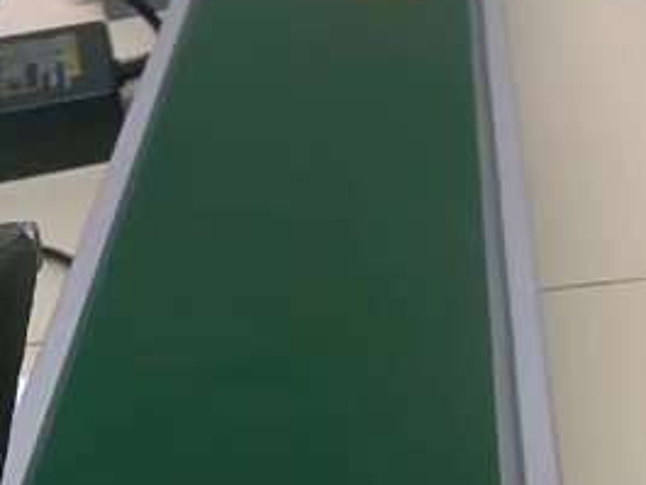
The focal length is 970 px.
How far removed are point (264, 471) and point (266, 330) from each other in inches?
1.23

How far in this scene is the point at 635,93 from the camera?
1.163 feet

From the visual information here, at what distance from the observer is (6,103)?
33.4 cm

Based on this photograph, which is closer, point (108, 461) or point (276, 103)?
point (108, 461)

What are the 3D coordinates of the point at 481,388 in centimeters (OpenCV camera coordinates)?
(2.8, 2.6, 17.8)

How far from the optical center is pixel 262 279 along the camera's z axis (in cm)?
20.0

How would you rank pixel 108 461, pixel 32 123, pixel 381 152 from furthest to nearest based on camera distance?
pixel 32 123 → pixel 381 152 → pixel 108 461

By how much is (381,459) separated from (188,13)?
0.16 m

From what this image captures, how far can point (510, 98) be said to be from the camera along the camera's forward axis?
0.24 meters

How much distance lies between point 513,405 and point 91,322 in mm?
83

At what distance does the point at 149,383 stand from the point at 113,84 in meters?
0.18

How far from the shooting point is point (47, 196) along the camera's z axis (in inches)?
13.53

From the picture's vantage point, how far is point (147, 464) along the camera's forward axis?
0.17 m

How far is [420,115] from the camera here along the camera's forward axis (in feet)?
0.77

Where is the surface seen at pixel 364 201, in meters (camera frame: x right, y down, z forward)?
(0.009, -0.009, 0.215)

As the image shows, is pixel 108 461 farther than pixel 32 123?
No

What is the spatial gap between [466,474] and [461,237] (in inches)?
2.23

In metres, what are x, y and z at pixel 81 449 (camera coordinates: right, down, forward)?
(-0.043, 0.037, 0.172)

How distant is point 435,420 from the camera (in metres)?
0.17

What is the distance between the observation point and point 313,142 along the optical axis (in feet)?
0.76

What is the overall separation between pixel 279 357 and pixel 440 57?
0.11 meters

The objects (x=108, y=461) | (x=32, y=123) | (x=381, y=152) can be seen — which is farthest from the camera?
(x=32, y=123)
